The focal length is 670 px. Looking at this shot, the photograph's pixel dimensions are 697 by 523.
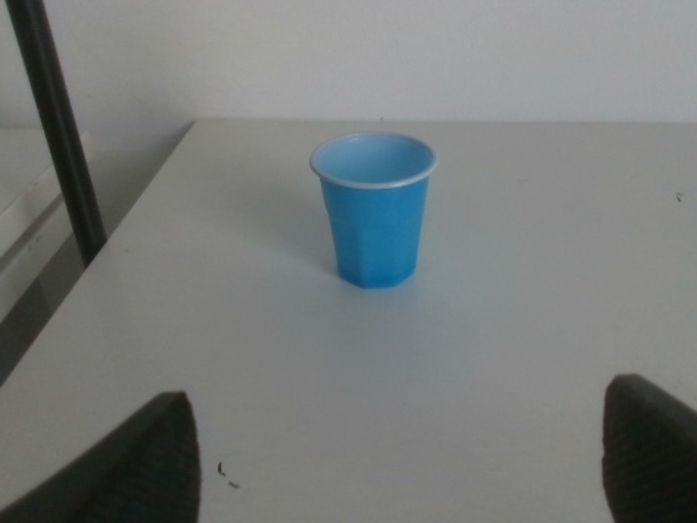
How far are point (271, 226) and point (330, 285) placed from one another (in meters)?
0.087

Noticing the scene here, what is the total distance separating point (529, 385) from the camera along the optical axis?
0.337 meters

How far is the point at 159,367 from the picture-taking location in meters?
0.361

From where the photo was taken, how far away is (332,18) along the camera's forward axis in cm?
59.3

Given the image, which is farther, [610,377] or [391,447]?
[610,377]

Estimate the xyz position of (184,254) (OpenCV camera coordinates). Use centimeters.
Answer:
(-11.0, -0.5, 45.7)

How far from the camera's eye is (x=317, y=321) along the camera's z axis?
15.29 inches

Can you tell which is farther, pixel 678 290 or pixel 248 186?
pixel 248 186

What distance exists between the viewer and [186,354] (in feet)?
1.211

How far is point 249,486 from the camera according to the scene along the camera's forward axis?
0.291 m

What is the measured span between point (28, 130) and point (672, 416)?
2.137 ft

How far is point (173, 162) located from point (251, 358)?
0.900 ft

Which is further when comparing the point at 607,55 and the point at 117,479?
the point at 607,55

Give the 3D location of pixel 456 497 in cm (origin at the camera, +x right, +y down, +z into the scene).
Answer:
(4.6, 10.0, 28.1)

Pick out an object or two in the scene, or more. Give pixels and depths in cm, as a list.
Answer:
- dark upright pole (53, 128): 42.2 cm

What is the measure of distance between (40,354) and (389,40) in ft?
1.282

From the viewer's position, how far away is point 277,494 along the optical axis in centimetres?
28.7

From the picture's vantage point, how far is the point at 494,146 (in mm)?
589
